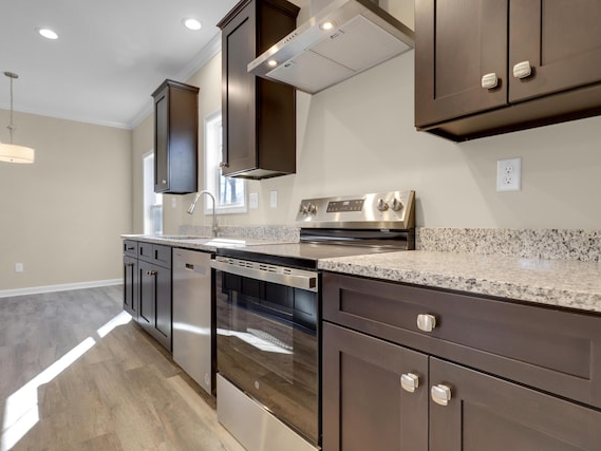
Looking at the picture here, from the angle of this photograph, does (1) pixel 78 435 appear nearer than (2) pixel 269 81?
Yes

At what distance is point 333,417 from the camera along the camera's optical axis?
1045mm

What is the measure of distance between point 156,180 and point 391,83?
2850mm

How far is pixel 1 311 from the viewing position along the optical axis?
147 inches

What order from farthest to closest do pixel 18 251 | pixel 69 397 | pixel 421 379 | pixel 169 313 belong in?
1. pixel 18 251
2. pixel 169 313
3. pixel 69 397
4. pixel 421 379

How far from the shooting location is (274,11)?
6.79ft

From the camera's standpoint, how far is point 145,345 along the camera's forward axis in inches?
106

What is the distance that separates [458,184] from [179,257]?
1.68 metres

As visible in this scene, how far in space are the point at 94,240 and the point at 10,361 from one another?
3.16 metres

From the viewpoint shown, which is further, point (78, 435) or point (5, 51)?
point (5, 51)

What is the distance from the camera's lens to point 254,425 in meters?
1.41

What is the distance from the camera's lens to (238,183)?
2.89 m

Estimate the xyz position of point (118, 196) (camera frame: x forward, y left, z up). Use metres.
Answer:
(5.41, 3.08, 0.48)

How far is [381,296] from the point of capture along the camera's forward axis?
0.89 meters

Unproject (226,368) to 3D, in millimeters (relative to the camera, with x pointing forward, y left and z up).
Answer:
(1627, 374, -718)

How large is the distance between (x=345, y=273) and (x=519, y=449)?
1.76 feet

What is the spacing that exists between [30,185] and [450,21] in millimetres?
5675

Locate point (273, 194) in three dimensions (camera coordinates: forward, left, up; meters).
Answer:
(2.38, 0.20, 0.22)

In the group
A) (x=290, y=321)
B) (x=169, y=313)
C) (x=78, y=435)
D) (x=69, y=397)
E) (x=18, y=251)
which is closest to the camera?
(x=290, y=321)

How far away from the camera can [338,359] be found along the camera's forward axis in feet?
3.34

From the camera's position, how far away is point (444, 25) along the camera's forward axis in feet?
3.43

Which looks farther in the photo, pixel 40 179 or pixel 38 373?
pixel 40 179

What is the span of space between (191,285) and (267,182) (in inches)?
36.7
